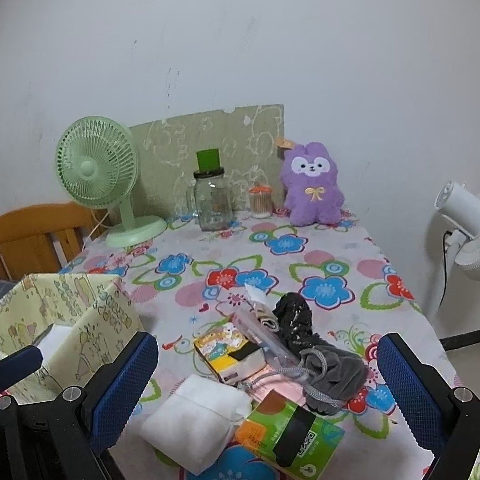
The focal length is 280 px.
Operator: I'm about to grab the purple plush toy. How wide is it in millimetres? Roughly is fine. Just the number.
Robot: 125
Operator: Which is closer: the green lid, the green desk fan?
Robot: green desk fan
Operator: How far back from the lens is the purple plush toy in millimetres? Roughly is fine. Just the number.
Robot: 601
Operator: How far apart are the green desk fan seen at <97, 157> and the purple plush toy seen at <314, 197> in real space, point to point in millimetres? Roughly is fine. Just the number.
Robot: 484
